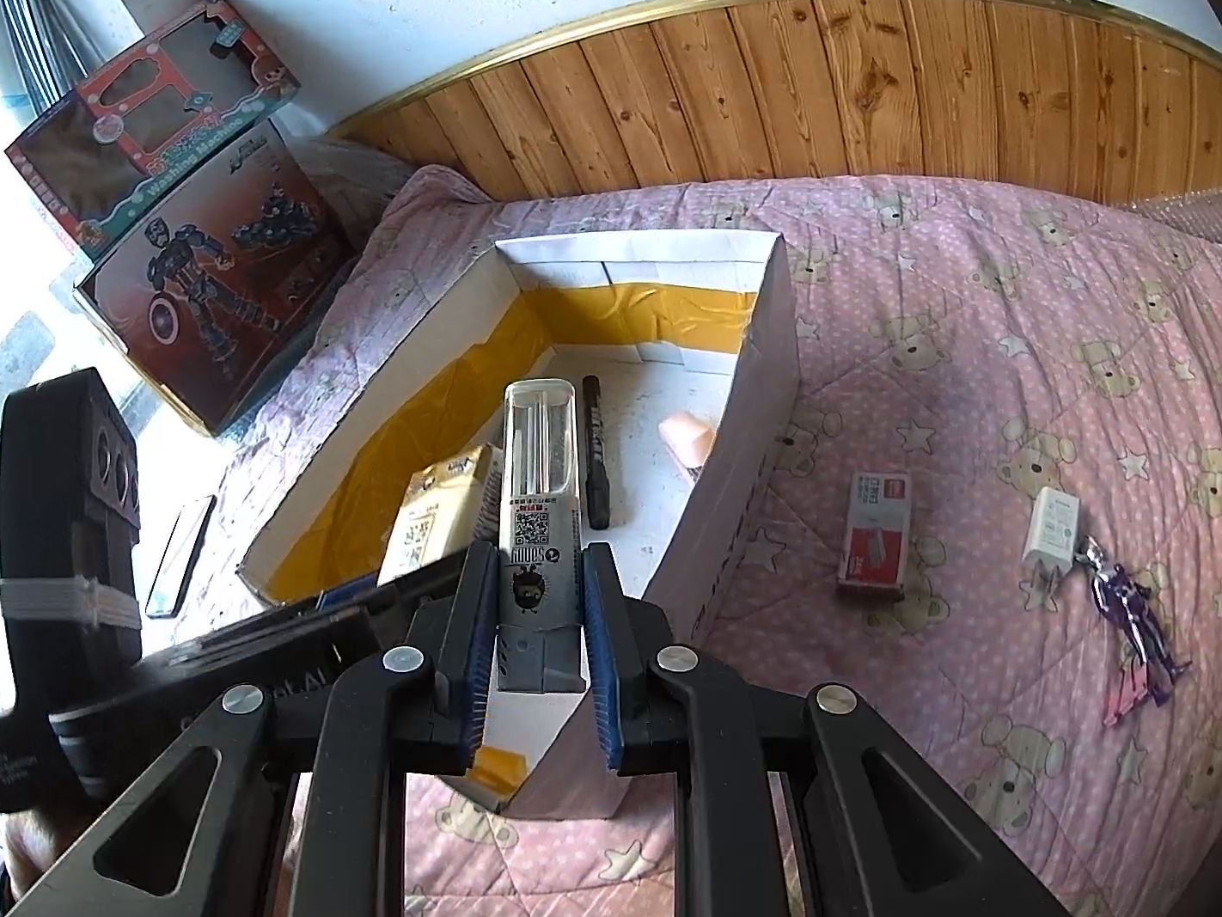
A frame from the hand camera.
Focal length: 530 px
- A time-of-flight sensor at the camera times light round trips. Which gives the shorter round trip: the lighter or the gold trim strip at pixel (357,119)?
- The lighter.
- Which of the gold trim strip or the lighter has the larger y coordinate if y increases downward in the image?
- The lighter.
- Using screen coordinates where y increases downward, is the dy needed to move a cursor from the lighter to the gold trim strip positive or negative?
- Negative.
- In 'the gold trim strip is ___ the camera than the lighter', which phrase, farther from or closer to, would make the sentence right?
- Farther from.
- If the camera pans right, does the wooden headboard at pixel (821,73) leave the frame later or earlier than whatever is at the centre right now?
- Later.
- If you stood in front of the camera facing into its lens, which hand would be on the side of the gold trim strip: right or left?
- Right.
